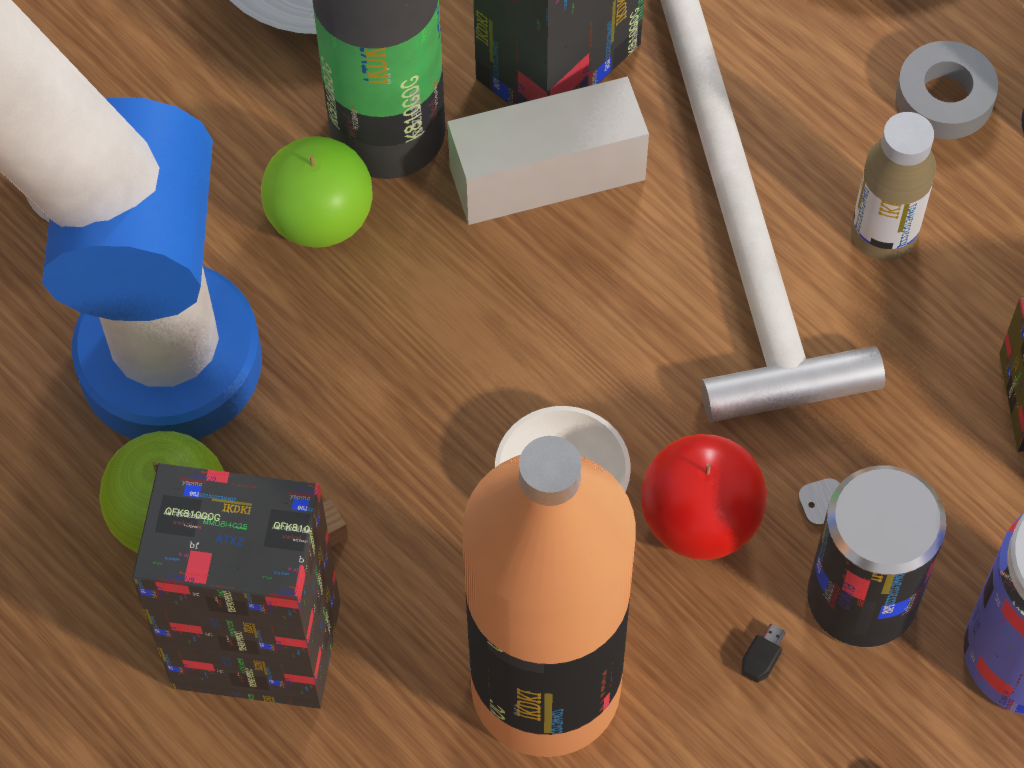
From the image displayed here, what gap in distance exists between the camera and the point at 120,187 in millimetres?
1364

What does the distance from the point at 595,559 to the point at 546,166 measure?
1.336ft

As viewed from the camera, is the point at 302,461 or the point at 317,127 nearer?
the point at 302,461

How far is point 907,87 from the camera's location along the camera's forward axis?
1663 millimetres

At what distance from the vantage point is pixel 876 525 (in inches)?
55.61

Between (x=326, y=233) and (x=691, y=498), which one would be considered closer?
(x=691, y=498)

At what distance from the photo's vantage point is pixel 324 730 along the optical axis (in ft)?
4.885

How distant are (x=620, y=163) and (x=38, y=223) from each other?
37.6 centimetres

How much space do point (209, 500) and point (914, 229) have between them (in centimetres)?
50.3

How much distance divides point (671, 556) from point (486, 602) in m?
0.260

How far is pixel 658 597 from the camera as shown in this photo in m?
1.525

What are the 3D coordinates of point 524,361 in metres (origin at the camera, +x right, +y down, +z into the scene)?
(0.008, -0.014, 1.596)

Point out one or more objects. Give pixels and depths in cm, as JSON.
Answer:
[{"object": "plug", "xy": [763, 654], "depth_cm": 149.5}, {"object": "box", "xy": [239, 584], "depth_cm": 134.4}]

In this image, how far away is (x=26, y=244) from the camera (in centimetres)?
163.6

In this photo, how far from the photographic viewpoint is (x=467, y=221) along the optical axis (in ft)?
5.382

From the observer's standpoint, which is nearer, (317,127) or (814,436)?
(814,436)

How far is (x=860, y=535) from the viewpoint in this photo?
1.410 m

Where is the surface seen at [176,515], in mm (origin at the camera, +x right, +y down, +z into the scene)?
(-179, 70, 1362)
